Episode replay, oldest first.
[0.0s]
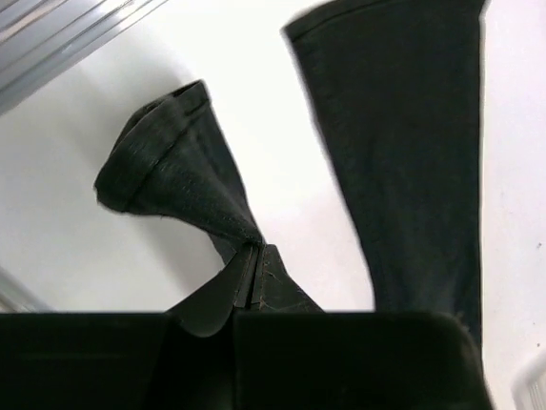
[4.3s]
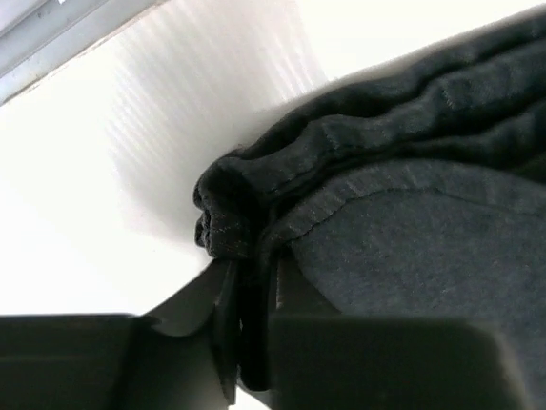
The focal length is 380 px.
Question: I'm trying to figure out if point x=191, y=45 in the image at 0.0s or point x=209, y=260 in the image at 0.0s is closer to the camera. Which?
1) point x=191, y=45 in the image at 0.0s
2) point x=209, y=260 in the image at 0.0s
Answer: 1

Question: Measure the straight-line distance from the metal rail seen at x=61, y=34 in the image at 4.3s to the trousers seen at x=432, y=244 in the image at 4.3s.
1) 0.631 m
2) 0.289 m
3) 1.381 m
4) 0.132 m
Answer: 4

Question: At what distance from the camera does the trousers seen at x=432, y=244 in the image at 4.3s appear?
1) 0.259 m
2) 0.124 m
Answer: 2

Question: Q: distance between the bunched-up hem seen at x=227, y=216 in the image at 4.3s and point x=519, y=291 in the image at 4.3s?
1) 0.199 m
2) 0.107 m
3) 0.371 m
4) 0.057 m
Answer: 2

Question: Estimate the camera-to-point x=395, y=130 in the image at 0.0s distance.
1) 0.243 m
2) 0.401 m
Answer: 2

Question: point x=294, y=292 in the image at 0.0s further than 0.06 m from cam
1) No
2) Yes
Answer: 2

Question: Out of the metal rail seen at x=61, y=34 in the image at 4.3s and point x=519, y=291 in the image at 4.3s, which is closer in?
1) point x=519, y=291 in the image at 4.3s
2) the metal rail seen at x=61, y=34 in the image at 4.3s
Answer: 2

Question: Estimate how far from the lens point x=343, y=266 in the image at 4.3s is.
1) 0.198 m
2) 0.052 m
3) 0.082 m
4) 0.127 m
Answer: 4

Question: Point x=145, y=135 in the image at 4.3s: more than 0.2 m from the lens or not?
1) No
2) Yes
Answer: 1

